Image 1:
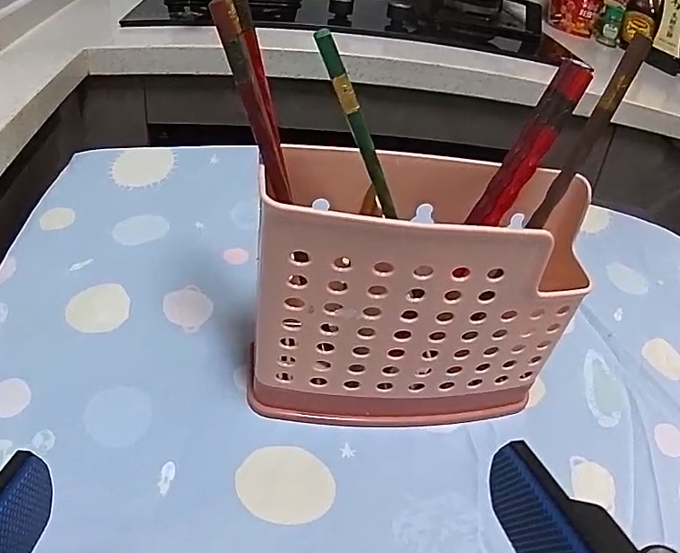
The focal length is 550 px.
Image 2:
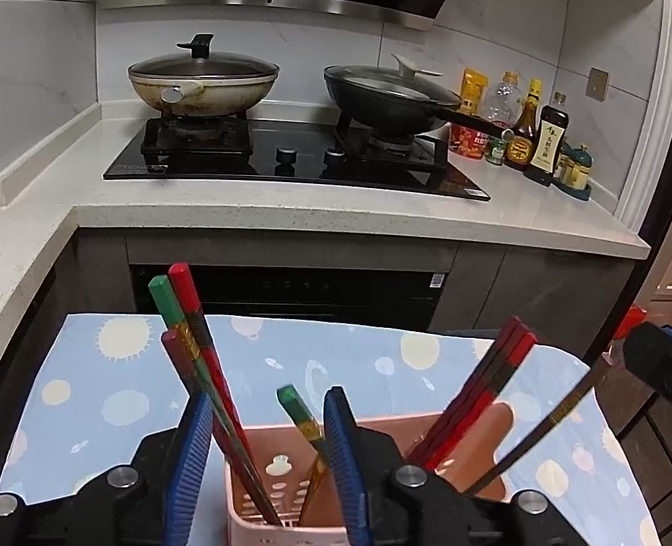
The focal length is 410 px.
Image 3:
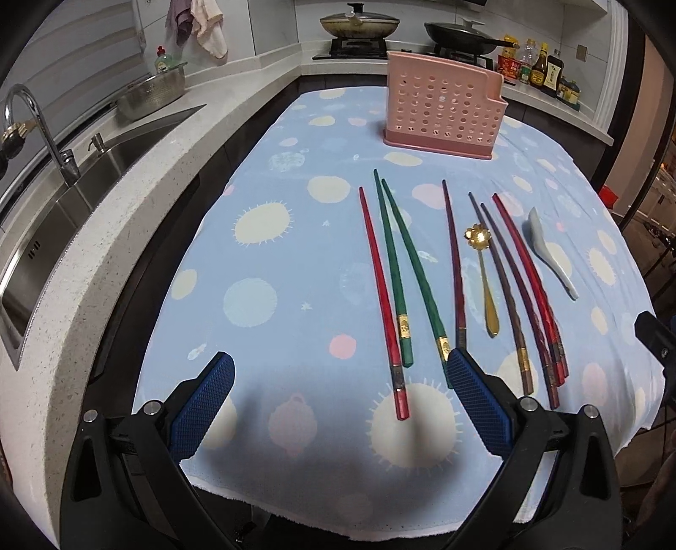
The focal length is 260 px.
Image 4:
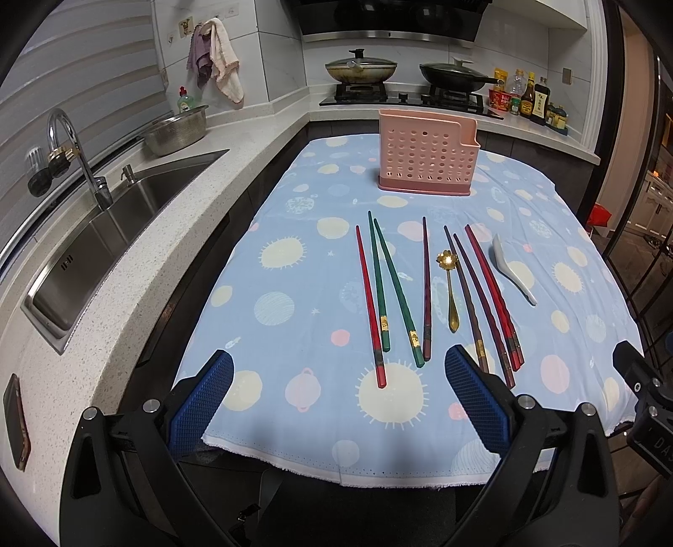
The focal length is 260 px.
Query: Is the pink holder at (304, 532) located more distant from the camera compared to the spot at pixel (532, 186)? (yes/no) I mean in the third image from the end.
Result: No.
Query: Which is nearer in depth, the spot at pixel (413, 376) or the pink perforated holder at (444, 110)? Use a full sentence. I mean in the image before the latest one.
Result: Out of the spot at pixel (413, 376) and the pink perforated holder at (444, 110), closest to the camera is the spot at pixel (413, 376).
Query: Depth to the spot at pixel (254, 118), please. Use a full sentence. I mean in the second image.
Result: The camera sees the spot at pixel (254, 118) at a depth of 1072 mm.
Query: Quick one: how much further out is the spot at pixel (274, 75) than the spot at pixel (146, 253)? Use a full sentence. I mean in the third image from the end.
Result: The difference in camera distance, the spot at pixel (274, 75) minus the spot at pixel (146, 253), is 145 mm.
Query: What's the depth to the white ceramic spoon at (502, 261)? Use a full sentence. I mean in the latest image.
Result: The camera is separated from the white ceramic spoon at (502, 261) by 305 mm.
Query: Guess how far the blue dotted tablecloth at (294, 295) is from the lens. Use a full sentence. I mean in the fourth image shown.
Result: The camera is separated from the blue dotted tablecloth at (294, 295) by 305 mm.
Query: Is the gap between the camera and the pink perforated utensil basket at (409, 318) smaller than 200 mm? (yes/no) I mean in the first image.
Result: No.
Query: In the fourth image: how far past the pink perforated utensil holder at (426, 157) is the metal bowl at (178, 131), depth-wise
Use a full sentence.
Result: Compared with the pink perforated utensil holder at (426, 157), the metal bowl at (178, 131) is farther from the lens by 230 mm.
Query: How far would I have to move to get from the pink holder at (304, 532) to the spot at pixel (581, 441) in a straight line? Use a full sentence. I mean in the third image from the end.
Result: The pink holder at (304, 532) and the spot at pixel (581, 441) are 415 mm apart.
